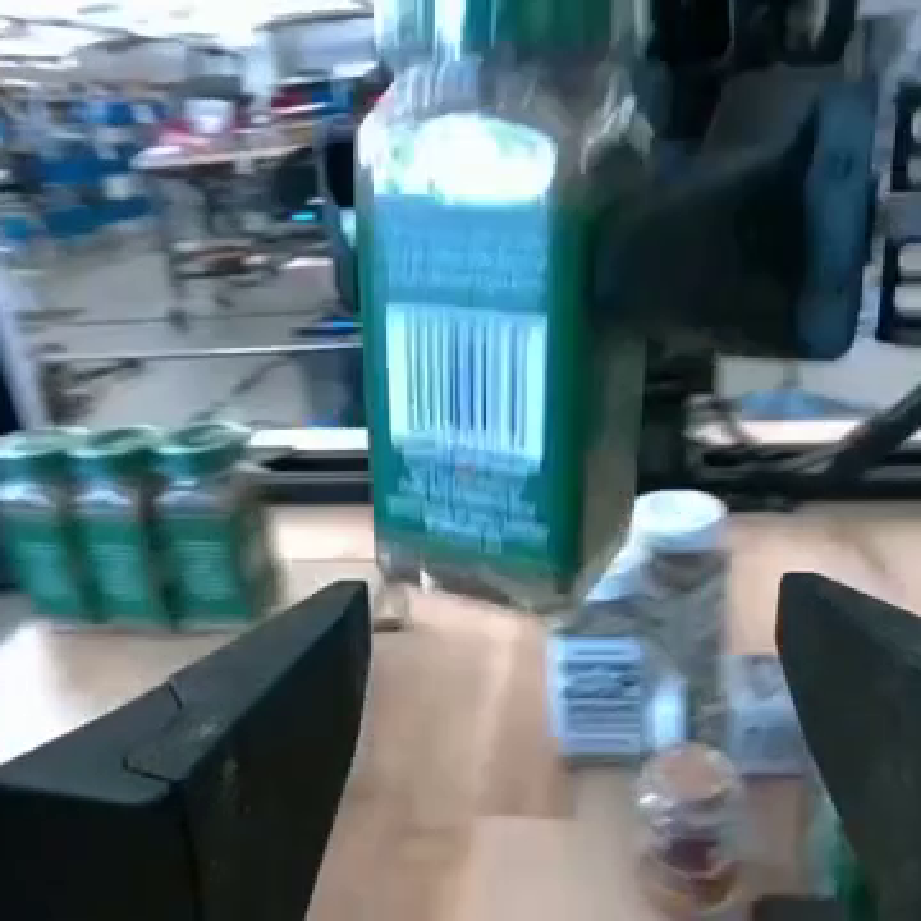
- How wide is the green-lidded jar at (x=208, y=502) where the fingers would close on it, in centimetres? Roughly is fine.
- 5 centimetres
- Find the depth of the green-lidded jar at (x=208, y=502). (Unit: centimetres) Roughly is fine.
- 41 centimetres
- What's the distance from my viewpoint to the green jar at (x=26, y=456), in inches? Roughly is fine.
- 16 inches
